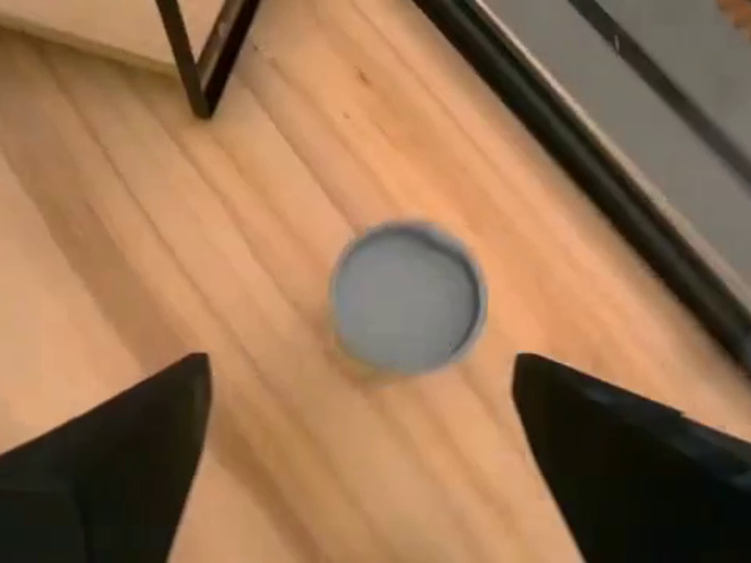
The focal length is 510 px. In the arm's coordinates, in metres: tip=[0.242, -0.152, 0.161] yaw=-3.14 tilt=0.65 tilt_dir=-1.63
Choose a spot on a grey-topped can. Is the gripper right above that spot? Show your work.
Grey-topped can: pixel (407, 297)
Where the gripper would land: (324, 411)
Gap right in the picture: about 0.029 m
Gap up in the picture: about 0.042 m
Picture right, in the arm's axes = (cos(yaw), sin(yaw)) = (cos(-3.14), sin(-3.14)) = (-1.000, -0.002)
Picture up, in the arm's axes = (-sin(yaw), cos(yaw)) = (0.002, -1.000)
Move = gap right * picture right + gap up * picture up = 0.029 * (-1.000, -0.002) + 0.042 * (0.002, -1.000) = (-0.029, -0.042) m
Target = tip + move = (0.242, -0.152) + (-0.029, -0.042) = (0.213, -0.194) m
Distance to move = sqrt((-0.029)^2 + (-0.042)^2) = 0.051 m
Lined up (within 0.02 m)? 0.051 >= 0.02, so no
